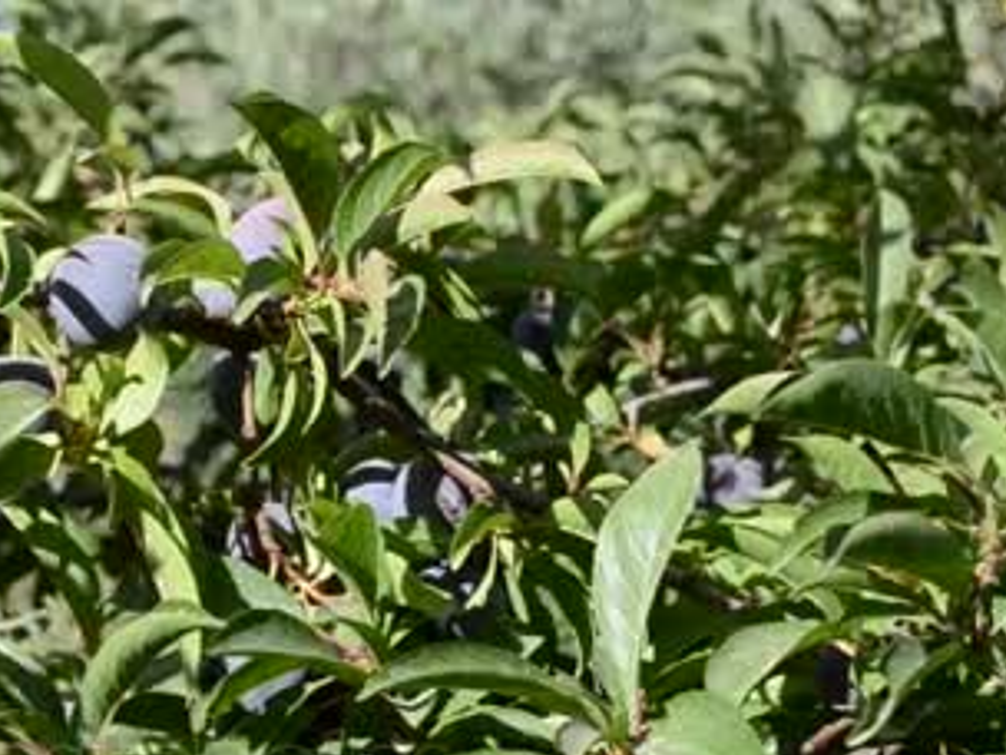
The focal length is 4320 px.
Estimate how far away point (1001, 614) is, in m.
1.152
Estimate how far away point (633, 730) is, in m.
1.155
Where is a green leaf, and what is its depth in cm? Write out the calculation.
Position in the image: (637, 571)
Opposite edges: (617, 713), (680, 448)
Size in pixels = sqrt((680 - 617)^2 + (713 - 448)^2) = 272 px
Real size: about 7.3 cm
Distance from the camera = focal length * real size / size in pixels = 4320 * 7.3 / 272 = 115.9 cm
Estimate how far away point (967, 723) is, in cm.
119.5
